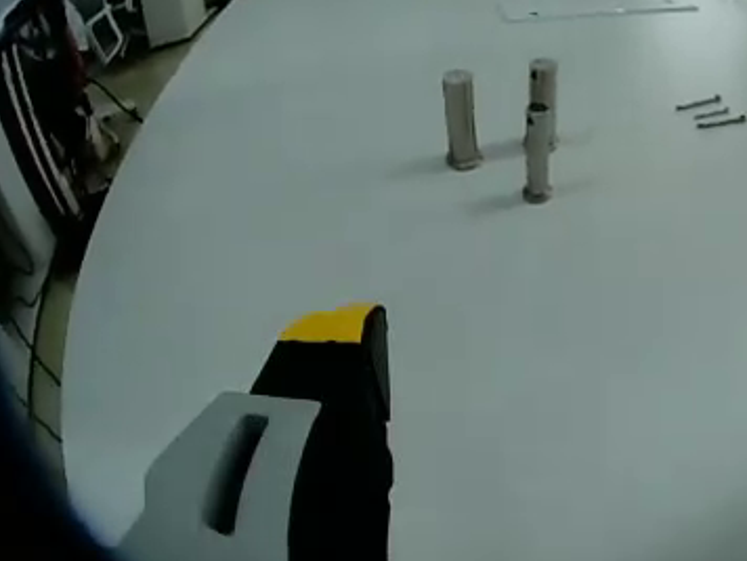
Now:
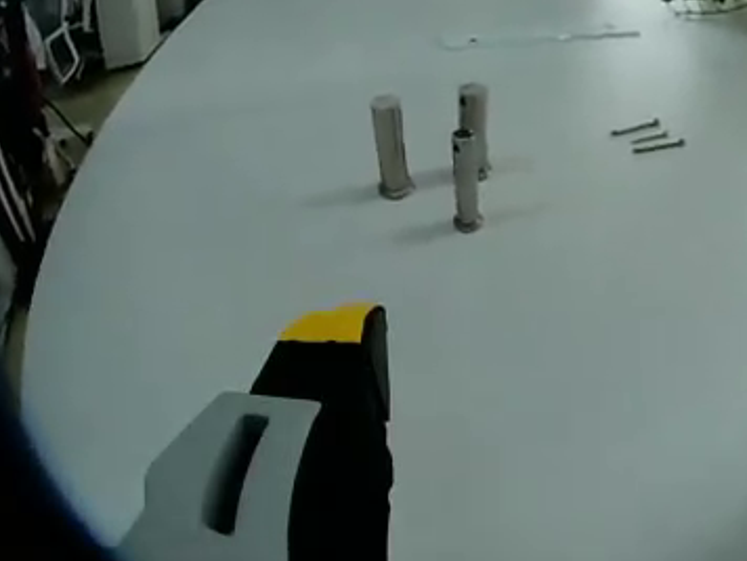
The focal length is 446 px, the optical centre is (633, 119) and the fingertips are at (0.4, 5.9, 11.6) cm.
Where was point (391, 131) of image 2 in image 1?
[462, 105]
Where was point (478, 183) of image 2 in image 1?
[548, 155]
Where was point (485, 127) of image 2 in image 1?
[555, 100]
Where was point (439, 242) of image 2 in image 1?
[507, 214]
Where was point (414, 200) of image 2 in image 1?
[482, 172]
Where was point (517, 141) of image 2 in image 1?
[584, 115]
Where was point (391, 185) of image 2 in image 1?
[459, 157]
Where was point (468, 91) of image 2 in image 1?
[539, 65]
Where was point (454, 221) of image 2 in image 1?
[523, 193]
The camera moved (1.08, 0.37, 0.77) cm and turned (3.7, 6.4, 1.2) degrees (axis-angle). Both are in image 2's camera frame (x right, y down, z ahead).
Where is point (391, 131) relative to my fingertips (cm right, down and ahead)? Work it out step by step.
Match in image 1: (462, 105)
Lens distortion: too large to triangulate
Depth ≈ 23.8 cm
Right of the camera ≈ -14.5 cm
Down from the camera ≈ 0.7 cm
From the fingertips = (right, down, depth) - fingertips = (-14.5, 0.7, 23.8) - (0.4, 5.9, 11.6) = (-14.9, -5.2, 12.2) cm
Between the fingers? no
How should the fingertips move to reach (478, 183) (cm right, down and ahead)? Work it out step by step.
Match in image 1: (548, 155)
Lens distortion: too large to triangulate
Depth ≈ 24.1 cm
Right of the camera ≈ -8.9 cm
Down from the camera ≈ 3.6 cm
From the fingertips = (right, down, depth) - fingertips = (-8.9, 3.6, 24.1) - (0.4, 5.9, 11.6) = (-9.3, -2.3, 12.5) cm
Between the fingers? no
